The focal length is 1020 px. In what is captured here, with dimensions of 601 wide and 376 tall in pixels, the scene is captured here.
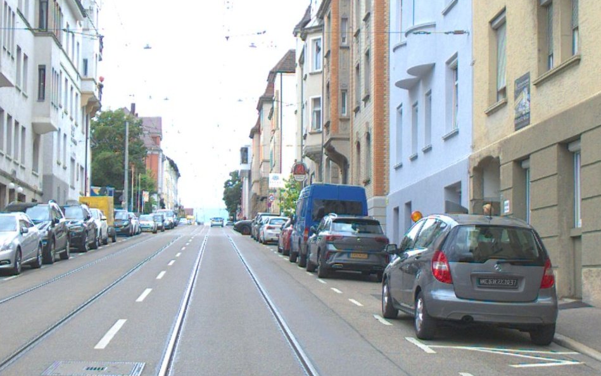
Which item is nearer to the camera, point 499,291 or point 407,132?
point 499,291

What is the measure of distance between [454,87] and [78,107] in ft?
139

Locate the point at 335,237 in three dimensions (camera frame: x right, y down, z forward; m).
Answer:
(0.85, 1.16, 25.25)

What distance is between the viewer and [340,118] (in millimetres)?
46826

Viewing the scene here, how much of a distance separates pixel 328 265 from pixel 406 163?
30.1 ft

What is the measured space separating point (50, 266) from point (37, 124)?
23.7 m

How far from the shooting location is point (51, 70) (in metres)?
49.3

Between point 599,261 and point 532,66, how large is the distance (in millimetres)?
5090

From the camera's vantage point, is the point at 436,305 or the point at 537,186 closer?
the point at 436,305

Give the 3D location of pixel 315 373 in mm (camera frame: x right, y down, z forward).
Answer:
(143, 1738, 10034)

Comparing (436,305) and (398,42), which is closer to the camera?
(436,305)

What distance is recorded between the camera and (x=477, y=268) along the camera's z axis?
514 inches

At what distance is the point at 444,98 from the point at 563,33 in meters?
9.30

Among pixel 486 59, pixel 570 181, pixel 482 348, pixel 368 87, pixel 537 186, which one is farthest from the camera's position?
pixel 368 87

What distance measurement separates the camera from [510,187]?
21.6m

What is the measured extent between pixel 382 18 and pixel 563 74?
21.6 metres

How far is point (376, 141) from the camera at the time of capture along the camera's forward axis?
39606mm

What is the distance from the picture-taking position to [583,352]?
12.7m

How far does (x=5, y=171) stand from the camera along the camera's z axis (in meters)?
42.0

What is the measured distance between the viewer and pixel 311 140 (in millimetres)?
58489

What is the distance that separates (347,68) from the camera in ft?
154

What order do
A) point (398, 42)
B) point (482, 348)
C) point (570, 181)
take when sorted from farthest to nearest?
1. point (398, 42)
2. point (570, 181)
3. point (482, 348)

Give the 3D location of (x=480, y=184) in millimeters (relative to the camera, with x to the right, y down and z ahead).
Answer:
(4220, -62, 24349)
